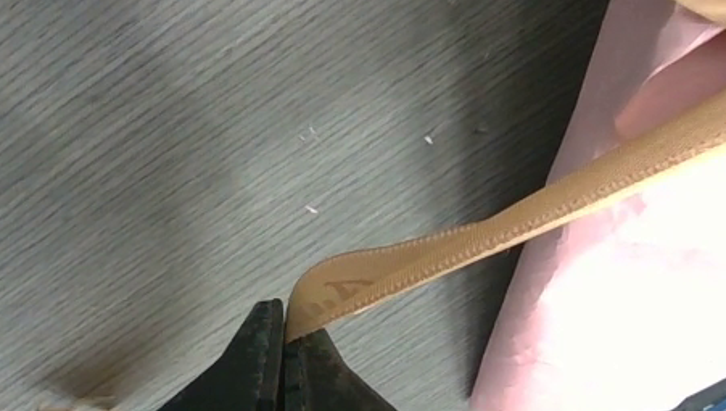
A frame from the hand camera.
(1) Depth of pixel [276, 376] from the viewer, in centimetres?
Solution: Maybe 9.9 centimetres.
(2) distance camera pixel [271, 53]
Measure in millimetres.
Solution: It's roughly 151 millimetres from the lens.
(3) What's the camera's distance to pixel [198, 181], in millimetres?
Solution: It's roughly 162 millimetres from the lens.
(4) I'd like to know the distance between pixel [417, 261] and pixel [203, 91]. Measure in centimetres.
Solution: The distance is about 6.1 centimetres.
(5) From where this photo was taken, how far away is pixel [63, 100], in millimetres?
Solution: 138 millimetres, roughly.
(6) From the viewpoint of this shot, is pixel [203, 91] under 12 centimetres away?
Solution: no
